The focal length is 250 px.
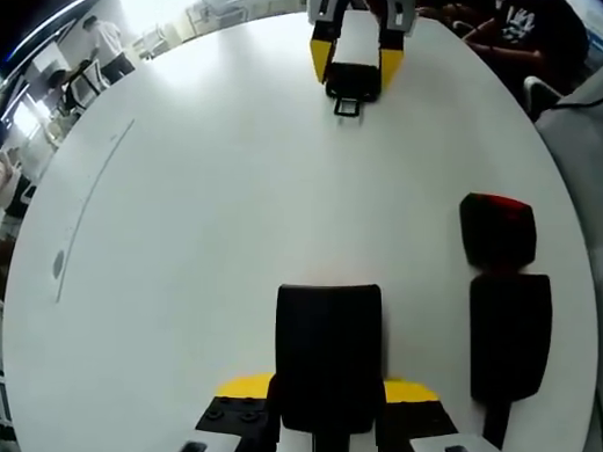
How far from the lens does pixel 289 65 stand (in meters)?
0.26

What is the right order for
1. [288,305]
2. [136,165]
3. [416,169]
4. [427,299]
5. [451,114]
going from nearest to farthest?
[288,305] < [427,299] < [416,169] < [451,114] < [136,165]

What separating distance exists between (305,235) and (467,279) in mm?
107

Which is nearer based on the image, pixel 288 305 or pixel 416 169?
pixel 288 305

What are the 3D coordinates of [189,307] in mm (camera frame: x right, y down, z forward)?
(-75, 51, 143)

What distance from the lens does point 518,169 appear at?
5.96 inches

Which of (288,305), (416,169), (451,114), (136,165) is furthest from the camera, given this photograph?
(136,165)

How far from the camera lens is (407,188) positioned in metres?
0.16

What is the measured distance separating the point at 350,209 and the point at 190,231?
0.12m

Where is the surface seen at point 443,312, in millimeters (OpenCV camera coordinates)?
(82, 48, 117)

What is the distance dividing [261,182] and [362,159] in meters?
0.08

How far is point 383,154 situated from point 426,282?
99mm

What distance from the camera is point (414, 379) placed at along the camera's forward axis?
0.10 metres

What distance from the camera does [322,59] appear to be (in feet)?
0.64

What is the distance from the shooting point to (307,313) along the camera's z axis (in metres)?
0.10

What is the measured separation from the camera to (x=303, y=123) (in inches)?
7.87

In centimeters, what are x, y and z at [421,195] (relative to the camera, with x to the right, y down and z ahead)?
(8.1, -2.3, 15.3)

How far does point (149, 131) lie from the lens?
0.25 meters

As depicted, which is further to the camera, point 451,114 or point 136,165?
point 136,165

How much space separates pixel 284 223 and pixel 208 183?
78 mm

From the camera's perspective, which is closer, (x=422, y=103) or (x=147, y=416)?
(x=147, y=416)

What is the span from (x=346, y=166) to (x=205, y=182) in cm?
11.1

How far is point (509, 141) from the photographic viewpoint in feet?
0.55
